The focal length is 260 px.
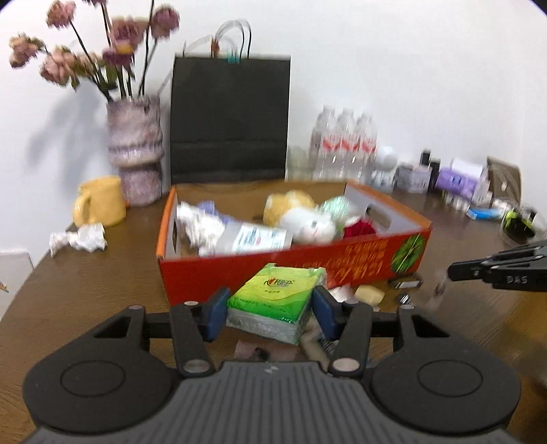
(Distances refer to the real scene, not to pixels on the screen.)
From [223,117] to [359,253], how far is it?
0.40 metres

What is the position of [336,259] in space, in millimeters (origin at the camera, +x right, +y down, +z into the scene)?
(67, 32, 261)

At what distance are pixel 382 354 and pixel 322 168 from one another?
0.56 m

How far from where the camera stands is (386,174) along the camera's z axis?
0.73 m

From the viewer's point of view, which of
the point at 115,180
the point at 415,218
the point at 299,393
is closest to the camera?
the point at 299,393

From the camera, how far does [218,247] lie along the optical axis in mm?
284

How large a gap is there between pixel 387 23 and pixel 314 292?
2.917 ft

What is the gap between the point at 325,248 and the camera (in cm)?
24.8

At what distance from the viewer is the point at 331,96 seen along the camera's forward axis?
641 mm

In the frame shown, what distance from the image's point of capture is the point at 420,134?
30.19 inches

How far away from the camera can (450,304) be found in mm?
261

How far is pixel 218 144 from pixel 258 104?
0.402ft

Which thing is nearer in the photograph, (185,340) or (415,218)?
(185,340)

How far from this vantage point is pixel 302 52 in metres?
0.57

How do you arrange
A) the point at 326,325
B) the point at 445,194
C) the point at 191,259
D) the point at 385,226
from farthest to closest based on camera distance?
1. the point at 445,194
2. the point at 385,226
3. the point at 191,259
4. the point at 326,325

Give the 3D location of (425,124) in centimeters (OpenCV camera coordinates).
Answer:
(55.8, -38.2, 75.6)

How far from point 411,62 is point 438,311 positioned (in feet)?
2.70

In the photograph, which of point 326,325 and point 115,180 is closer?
point 326,325

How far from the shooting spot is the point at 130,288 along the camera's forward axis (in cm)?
27.2

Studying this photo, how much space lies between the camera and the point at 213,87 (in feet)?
1.52

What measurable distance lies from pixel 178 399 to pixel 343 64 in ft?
2.59

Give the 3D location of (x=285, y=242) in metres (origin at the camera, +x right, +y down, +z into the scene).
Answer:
(0.015, 0.016, 0.305)

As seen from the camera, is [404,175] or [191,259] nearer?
[191,259]
